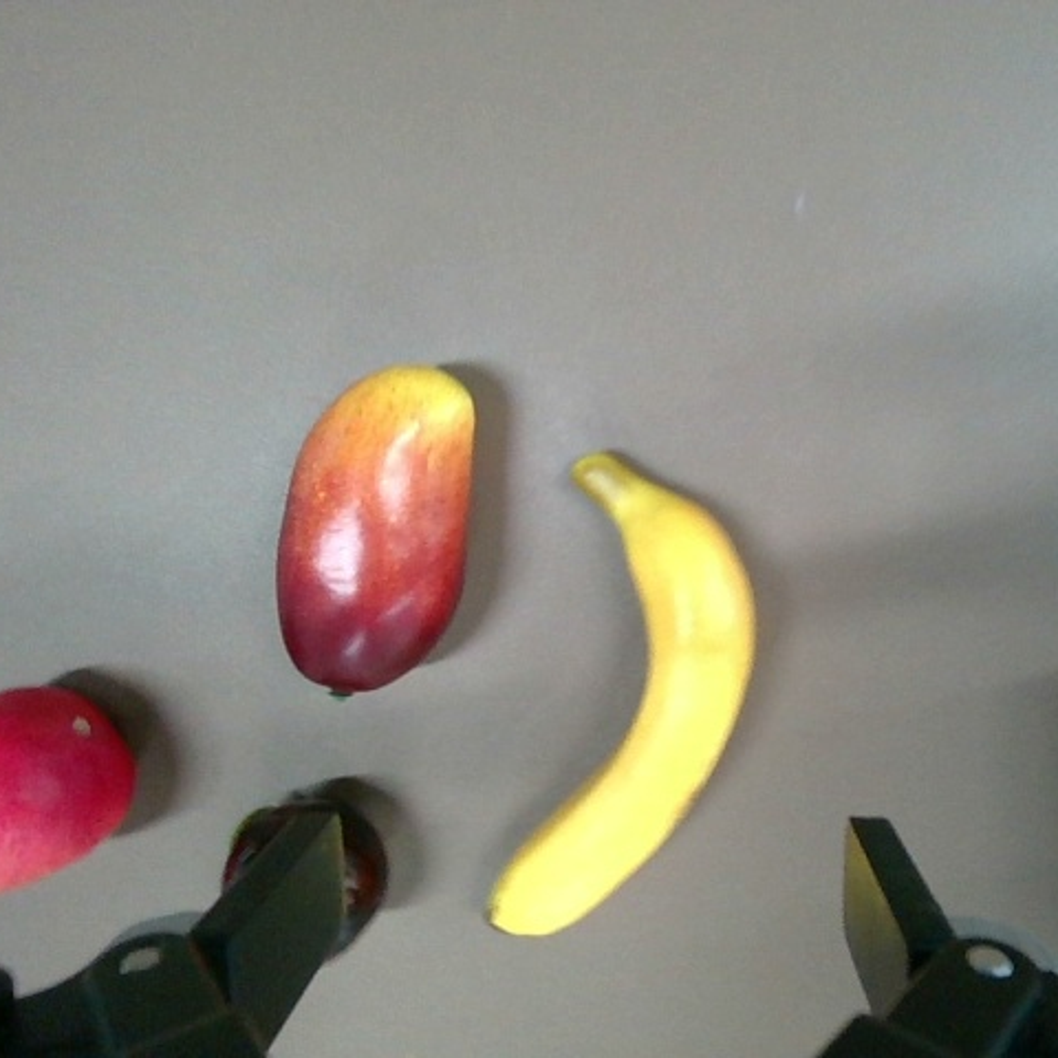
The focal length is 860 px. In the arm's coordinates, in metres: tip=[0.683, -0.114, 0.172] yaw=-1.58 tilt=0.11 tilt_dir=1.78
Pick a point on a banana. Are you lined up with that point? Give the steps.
Banana: pixel (662, 695)
Going straight down, the gripper lands at: (658, 671)
Error right in the image ≈ 0.001 m
Error up in the image ≈ -0.009 m
Image right, in the arm's axes = (cos(yaw), sin(yaw)) = (cos(-1.58), sin(-1.58)) = (-0.009, -1.000)
Image up, in the arm's axes = (-sin(yaw), cos(yaw)) = (1.000, -0.009)
Move = error right * image right + error up * image up = 0.001 * (-0.009, -1.000) + (-0.009) * (1.000, -0.009) = (-0.009, -0.001) m
Target = tip + move = (0.683, -0.114) + (-0.009, -0.001) = (0.674, -0.115) m
Length of the move = sqrt((-0.009)^2 + (-0.001)^2) = 0.009 m
Lined up (within 0.02 m)? 0.009 < 0.02, so yes
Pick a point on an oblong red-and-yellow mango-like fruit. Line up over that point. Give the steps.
Oblong red-and-yellow mango-like fruit: pixel (375, 556)
Going straight down, the gripper lands at: (658, 671)
Error right in the image ≈ -0.092 m
Error up in the image ≈ 0.044 m
Image right, in the arm's axes = (cos(yaw), sin(yaw)) = (cos(-1.58), sin(-1.58)) = (-0.009, -1.000)
Image up, in the arm's axes = (-sin(yaw), cos(yaw)) = (1.000, -0.009)
Move = error right * image right + error up * image up = -0.092 * (-0.009, -1.000) + 0.044 * (1.000, -0.009) = (0.045, 0.092) m
Target = tip + move = (0.683, -0.114) + (0.045, 0.092) = (0.728, -0.022) m
Length of the move = sqrt(0.045^2 + 0.092^2) = 0.102 m
Already lined up (within 0.02 m)? 0.102 >= 0.02, so no
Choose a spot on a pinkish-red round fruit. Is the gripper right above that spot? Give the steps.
Pinkish-red round fruit: pixel (23, 790)
Going straight down, the gripper lands at: (658, 671)
Error right in the image ≈ -0.233 m
Error up in the image ≈ -0.042 m
Image right, in the arm's axes = (cos(yaw), sin(yaw)) = (cos(-1.58), sin(-1.58)) = (-0.009, -1.000)
Image up, in the arm's axes = (-sin(yaw), cos(yaw)) = (1.000, -0.009)
Move = error right * image right + error up * image up = -0.233 * (-0.009, -1.000) + (-0.042) * (1.000, -0.009) = (-0.040, 0.233) m
Target = tip + move = (0.683, -0.114) + (-0.040, 0.233) = (0.643, 0.119) m
Length of the move = sqrt((-0.040)^2 + 0.233^2) = 0.236 m
Lined up (within 0.02 m)? 0.236 >= 0.02, so no
